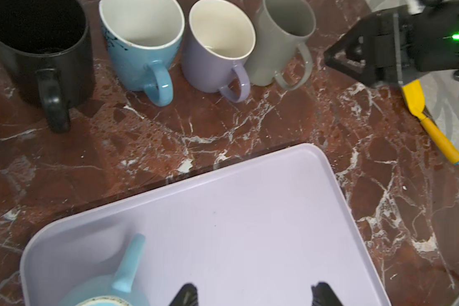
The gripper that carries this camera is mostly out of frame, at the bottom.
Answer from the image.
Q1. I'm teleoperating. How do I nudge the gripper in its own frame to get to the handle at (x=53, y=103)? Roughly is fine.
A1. 176 millimetres left, 3 millimetres up and 176 millimetres forward in the gripper frame.

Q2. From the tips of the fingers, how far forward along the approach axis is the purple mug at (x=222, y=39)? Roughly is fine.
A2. 351 millimetres forward.

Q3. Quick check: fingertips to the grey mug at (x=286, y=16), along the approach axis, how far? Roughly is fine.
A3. I'd say 378 millimetres.

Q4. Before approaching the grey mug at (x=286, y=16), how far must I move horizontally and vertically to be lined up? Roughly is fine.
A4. Move 50 millimetres right and 54 millimetres up to align with the grey mug at (x=286, y=16).

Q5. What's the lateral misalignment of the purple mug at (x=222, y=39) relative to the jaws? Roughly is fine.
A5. 42 millimetres left, approximately.

